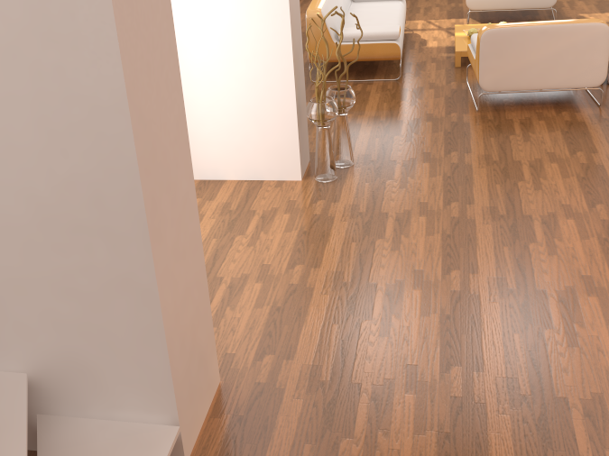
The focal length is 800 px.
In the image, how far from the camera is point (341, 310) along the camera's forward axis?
12.7 feet

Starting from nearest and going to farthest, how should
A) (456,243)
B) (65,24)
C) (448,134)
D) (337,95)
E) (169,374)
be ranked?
(65,24)
(169,374)
(456,243)
(337,95)
(448,134)

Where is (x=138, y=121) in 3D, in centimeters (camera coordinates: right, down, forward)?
(-51, -33, 243)

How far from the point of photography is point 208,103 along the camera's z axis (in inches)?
201

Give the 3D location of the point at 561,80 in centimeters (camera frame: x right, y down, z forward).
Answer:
(190, -109, 602)

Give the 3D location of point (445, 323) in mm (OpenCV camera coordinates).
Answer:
(637, 435, 3724)

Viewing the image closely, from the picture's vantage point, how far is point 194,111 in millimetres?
5157

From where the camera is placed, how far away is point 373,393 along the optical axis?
331 centimetres

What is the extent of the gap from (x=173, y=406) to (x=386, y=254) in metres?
1.78

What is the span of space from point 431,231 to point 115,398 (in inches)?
87.7

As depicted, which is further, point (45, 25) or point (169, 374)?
point (169, 374)

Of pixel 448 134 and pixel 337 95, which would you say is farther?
pixel 448 134

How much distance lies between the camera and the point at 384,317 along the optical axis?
379cm

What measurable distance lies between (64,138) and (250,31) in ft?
8.59

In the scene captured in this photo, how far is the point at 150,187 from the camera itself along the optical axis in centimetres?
255

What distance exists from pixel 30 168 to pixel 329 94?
2954mm

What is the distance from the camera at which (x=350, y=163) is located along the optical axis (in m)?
5.41

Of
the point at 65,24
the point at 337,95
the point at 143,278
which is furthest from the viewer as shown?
the point at 337,95

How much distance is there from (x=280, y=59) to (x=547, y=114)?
2.29 meters

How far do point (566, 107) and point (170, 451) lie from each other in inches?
177

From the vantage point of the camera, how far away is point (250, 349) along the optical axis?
3.63 meters

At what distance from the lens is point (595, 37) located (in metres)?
5.85

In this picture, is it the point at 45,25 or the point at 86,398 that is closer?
the point at 45,25
